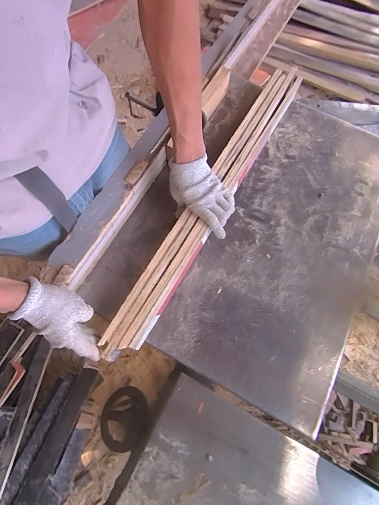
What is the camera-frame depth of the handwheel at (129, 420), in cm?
59.6
